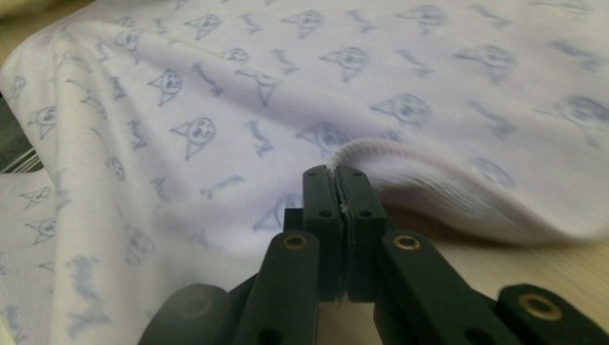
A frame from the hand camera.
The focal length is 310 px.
How much distance separates the camera from the point at (x=233, y=108)? In inches, please. Number only.
7.7
What's the distance to the point at (x=527, y=189) from the camera position? In inches, please. Number only.
5.7
Let me check the distance from the point at (x=233, y=108) to the point at (x=63, y=59). In inches, please. Number only.
5.8
Compared with the point at (x=374, y=121), is the point at (x=269, y=36) closer to the camera?
No
For this photo, is the point at (x=605, y=199) or the point at (x=532, y=117) closer to the camera?
point at (x=605, y=199)
At what distance from the camera does the point at (x=63, y=59) appear? In inches, please. Number only.
9.2
